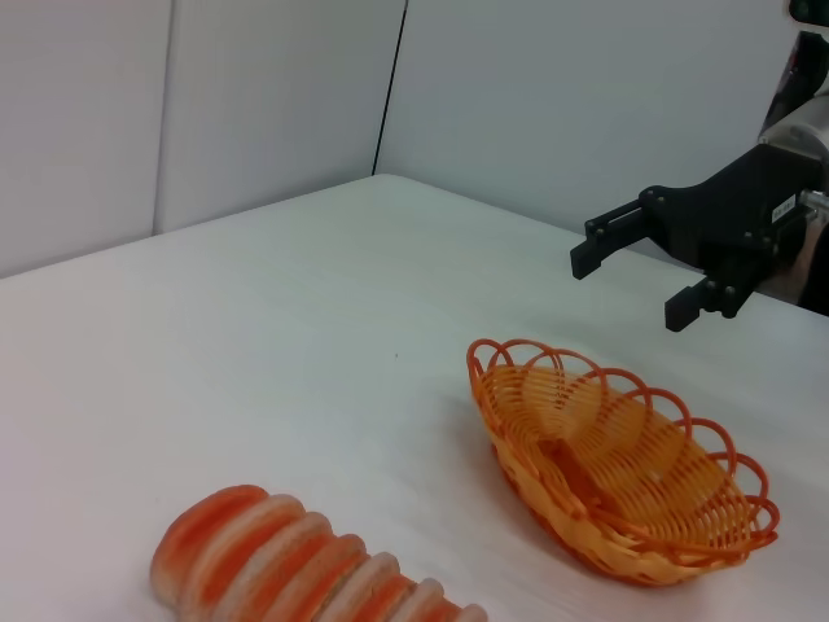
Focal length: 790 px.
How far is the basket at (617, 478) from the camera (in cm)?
37.5
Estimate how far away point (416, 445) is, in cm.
40.6
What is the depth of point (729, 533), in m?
0.344
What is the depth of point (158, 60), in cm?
53.3
